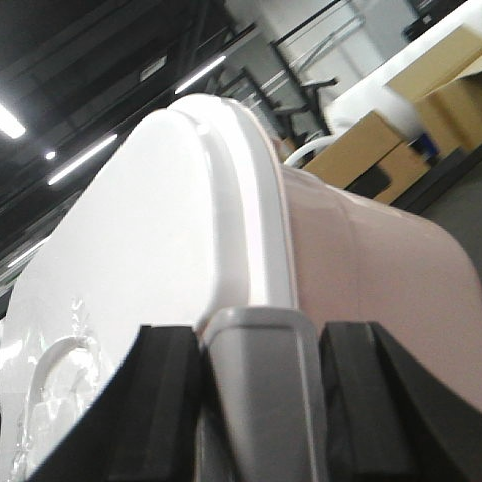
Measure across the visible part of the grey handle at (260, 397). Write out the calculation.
True span ≈ 2.1 cm
Opposite edges: (219, 402), (322, 390)
Apparent span = √((322 − 219)² + (402 − 390)²) = 104 px
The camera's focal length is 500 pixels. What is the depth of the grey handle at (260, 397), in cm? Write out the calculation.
Depth = focal length × true span ÷ apparent span = 500 × 2.1 ÷ 104 = 10.1 cm
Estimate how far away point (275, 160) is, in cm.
15.9
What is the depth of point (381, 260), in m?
0.184
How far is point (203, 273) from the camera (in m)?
0.122
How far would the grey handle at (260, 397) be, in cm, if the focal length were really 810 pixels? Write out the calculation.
Depth = focal length × true span ÷ apparent span = 810 × 2.1 ÷ 104 = 16.4 cm
